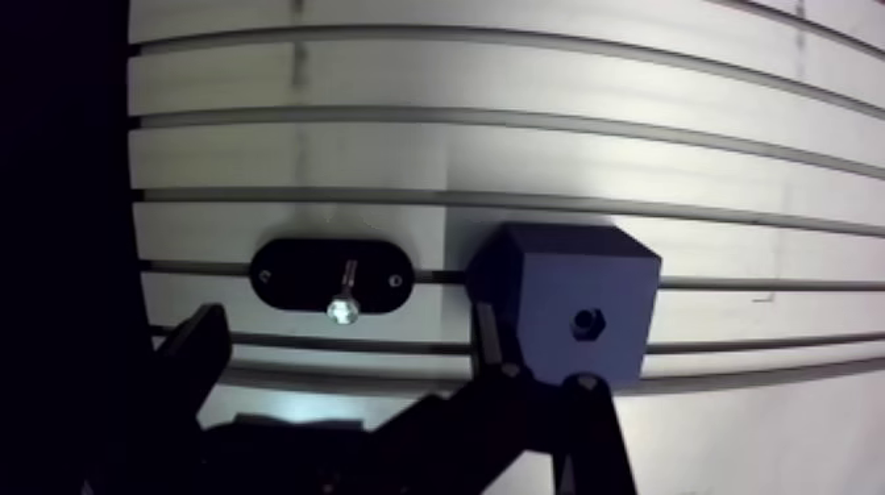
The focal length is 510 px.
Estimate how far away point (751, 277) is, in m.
0.32
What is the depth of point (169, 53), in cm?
27.1
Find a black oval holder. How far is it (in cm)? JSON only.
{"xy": [296, 269], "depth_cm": 29.8}
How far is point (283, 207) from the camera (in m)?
0.30
